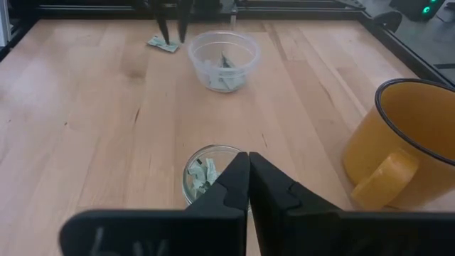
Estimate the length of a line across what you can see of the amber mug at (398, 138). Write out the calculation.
Physical size ≈ 12.7 cm
Opposite edges: (398, 79), (398, 207)
Apparent size = 207 - 79 = 128 px
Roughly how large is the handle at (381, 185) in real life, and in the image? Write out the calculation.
Physical size ≈ 6.4 cm
Opposite edges: (361, 205), (412, 156)
Apparent size = √((412 - 361)² + (205 - 156)²) = 71 px
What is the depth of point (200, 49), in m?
0.349
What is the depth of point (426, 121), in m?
0.249
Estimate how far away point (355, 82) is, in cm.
38.2
